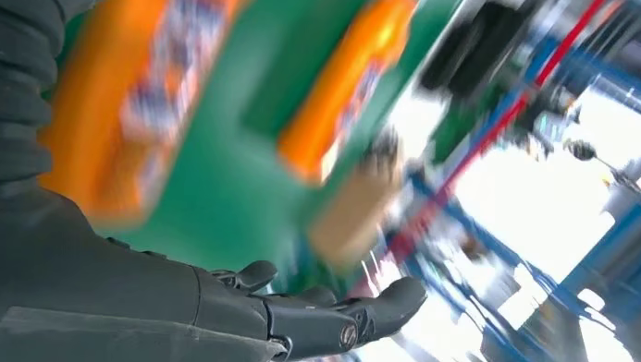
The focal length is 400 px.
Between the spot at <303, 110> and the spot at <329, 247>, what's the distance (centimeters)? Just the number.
45.2
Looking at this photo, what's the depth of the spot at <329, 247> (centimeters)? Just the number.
90.2
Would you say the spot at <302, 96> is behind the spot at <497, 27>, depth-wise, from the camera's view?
No.
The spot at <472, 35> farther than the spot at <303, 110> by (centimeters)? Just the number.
27.5
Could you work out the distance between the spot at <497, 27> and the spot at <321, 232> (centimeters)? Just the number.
58.3
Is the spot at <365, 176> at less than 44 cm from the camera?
No.
